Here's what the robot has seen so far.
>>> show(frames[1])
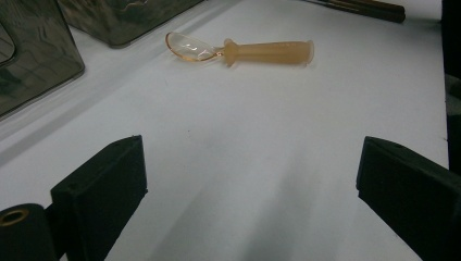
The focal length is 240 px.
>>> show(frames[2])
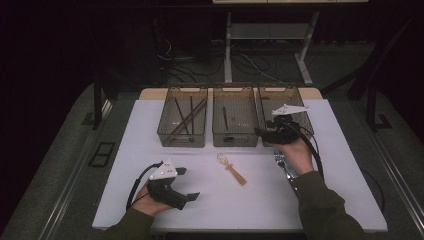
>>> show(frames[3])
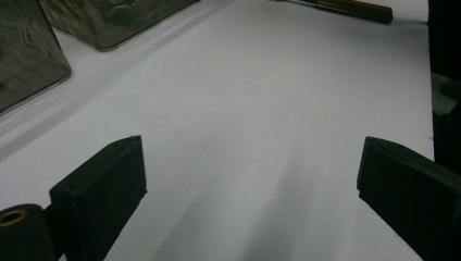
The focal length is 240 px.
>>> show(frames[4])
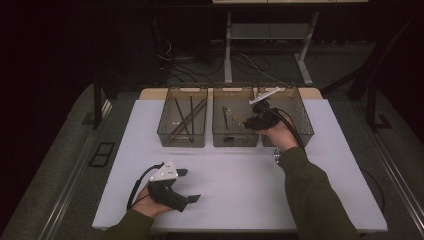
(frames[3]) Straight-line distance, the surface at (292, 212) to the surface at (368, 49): 0.219 metres.
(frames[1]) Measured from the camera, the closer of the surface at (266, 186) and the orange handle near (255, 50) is the surface at (266, 186).
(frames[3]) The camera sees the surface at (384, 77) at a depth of 0.229 metres.
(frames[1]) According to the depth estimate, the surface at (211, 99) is 0.181 metres from the camera.
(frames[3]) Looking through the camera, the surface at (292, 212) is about 0.135 metres away.
